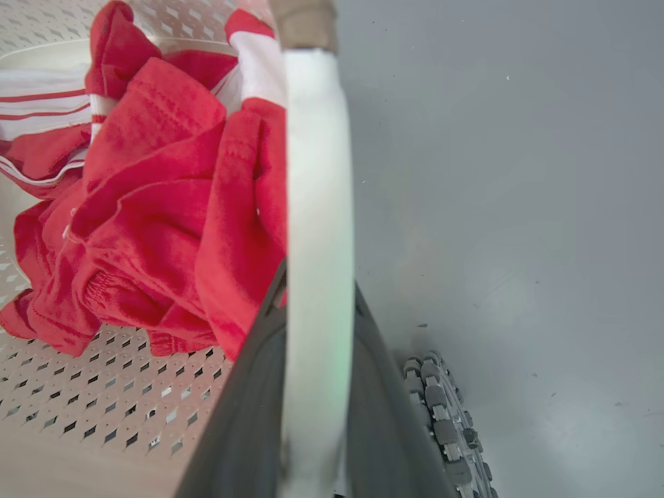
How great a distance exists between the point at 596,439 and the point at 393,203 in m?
0.410

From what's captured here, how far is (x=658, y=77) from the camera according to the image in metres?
0.350

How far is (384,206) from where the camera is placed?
1.399ft

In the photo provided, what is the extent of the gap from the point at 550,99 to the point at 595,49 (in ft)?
0.202

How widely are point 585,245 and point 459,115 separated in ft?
0.681

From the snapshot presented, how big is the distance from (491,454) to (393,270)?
304mm

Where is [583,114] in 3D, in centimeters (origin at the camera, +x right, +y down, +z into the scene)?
(26.8, -14.4, 37.0)

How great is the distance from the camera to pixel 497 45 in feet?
1.197

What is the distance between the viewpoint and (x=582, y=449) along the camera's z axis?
459 mm

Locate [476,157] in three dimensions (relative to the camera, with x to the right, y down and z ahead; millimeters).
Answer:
(165, -105, 397)

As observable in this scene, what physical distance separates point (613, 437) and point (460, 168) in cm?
40.4

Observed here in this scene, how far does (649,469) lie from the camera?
45.0 cm

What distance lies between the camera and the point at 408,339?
18.40 inches

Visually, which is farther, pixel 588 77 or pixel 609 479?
pixel 609 479

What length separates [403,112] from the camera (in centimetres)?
39.7

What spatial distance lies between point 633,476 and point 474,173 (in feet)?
1.523

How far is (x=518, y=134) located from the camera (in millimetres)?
385

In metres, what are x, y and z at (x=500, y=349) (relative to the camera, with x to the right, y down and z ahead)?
(0.215, 0.129, 0.448)

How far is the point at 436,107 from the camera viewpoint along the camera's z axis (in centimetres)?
39.0
